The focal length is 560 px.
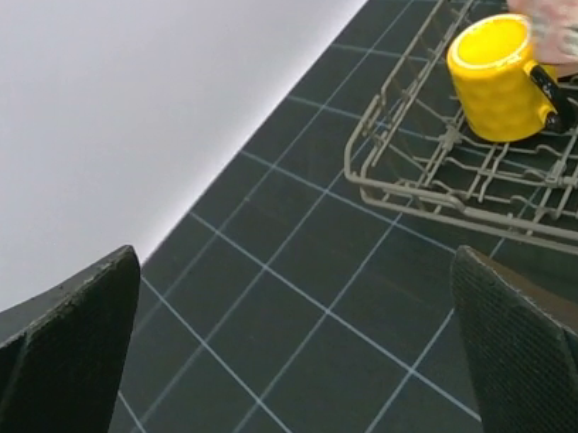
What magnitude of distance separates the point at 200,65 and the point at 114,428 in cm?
44.1

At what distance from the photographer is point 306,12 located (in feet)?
2.571

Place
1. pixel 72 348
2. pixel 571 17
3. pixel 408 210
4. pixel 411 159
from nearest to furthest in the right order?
pixel 72 348
pixel 571 17
pixel 408 210
pixel 411 159

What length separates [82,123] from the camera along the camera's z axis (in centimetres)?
65.5

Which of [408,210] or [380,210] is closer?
[408,210]

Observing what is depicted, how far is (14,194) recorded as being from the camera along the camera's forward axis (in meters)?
0.636

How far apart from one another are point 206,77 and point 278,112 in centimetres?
11.3

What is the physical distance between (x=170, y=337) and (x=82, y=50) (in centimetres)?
34.0

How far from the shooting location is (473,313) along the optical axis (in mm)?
132

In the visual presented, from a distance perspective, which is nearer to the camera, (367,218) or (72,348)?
(72,348)

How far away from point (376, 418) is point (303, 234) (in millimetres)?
224

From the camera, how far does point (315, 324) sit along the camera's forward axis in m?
0.530

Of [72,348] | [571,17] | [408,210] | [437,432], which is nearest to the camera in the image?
[72,348]

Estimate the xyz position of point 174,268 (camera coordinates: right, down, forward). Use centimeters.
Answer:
(-14.1, 6.4, 69.9)

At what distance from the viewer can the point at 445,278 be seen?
482 millimetres

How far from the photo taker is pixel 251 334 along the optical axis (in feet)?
1.861

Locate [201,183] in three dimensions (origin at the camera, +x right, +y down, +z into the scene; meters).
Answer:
(-0.119, -0.046, 0.766)

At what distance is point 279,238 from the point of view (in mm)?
625

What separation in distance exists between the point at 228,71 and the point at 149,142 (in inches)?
5.63

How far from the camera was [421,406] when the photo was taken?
0.431m

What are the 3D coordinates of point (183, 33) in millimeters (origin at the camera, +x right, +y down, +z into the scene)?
(-132, -230, 692)

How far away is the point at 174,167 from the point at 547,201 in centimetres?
46.3

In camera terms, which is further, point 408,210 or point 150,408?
point 150,408
